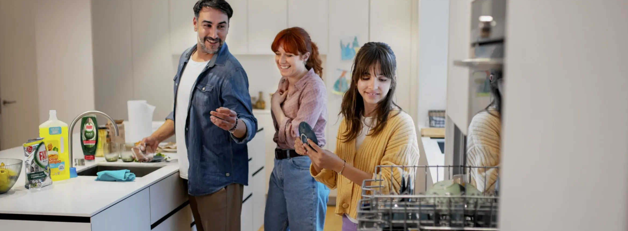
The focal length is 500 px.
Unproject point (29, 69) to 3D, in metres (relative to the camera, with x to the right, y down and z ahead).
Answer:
(-2.62, -0.43, 4.55)

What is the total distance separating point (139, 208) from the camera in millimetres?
1918

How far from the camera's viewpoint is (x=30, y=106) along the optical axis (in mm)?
4646

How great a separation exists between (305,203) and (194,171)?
0.52 metres

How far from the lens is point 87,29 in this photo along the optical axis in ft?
15.3

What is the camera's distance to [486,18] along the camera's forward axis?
0.92 meters

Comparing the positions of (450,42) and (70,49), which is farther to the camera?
(70,49)

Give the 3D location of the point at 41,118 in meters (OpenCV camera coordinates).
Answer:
(-2.55, 0.03, 4.61)

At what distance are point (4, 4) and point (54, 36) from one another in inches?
19.6

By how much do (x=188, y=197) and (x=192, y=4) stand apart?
8.57 ft

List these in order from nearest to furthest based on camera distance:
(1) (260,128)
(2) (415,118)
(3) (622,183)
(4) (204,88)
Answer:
(3) (622,183) < (4) (204,88) < (1) (260,128) < (2) (415,118)

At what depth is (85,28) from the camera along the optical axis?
15.3 ft

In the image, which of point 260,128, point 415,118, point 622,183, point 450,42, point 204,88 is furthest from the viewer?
point 415,118

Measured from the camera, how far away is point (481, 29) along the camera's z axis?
965mm

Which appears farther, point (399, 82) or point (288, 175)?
point (399, 82)

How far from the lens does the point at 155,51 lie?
4703mm

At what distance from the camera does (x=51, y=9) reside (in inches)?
176

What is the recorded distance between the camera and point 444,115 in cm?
383

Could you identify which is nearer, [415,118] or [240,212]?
[240,212]

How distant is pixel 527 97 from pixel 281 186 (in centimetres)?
186

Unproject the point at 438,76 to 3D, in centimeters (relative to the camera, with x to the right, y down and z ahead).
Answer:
(95, -30, 380)

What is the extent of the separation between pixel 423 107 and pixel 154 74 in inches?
99.9

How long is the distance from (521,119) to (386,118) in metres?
0.97
